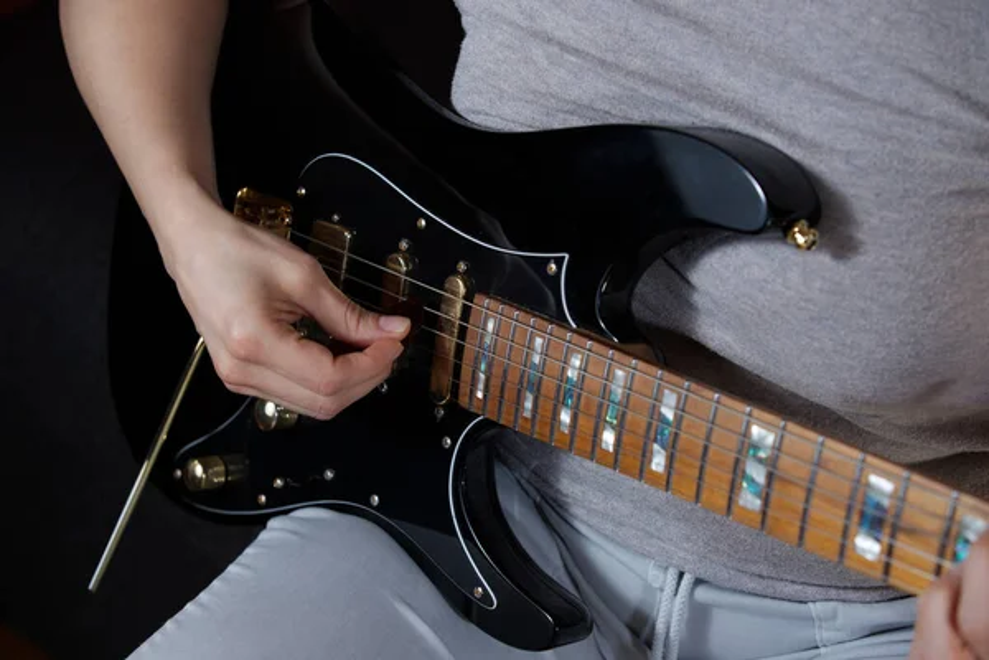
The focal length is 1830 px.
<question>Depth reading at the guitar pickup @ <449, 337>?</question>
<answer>106.3 centimeters</answer>
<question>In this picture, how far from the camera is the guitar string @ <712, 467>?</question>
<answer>93.6 centimeters</answer>
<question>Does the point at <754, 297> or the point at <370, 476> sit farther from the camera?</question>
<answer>the point at <370, 476></answer>
